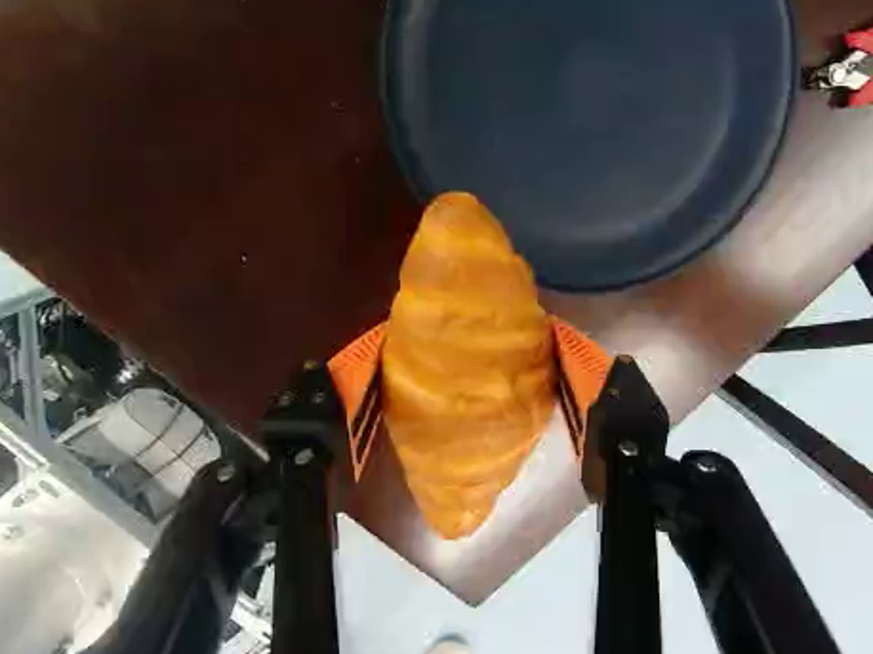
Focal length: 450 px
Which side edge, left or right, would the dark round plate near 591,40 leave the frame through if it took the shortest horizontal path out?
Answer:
Right.
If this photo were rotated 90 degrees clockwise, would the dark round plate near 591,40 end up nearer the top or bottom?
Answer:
Bottom.
